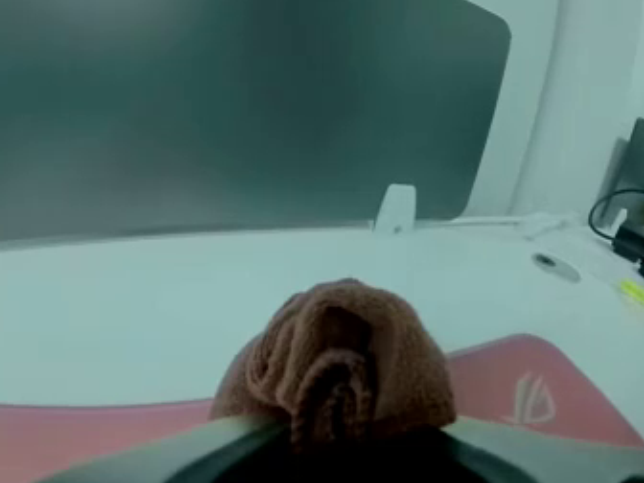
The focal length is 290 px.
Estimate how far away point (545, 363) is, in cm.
17.3
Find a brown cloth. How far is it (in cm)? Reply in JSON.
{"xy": [347, 363], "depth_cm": 8.3}
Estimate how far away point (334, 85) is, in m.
0.219
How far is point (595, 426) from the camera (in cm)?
12.9
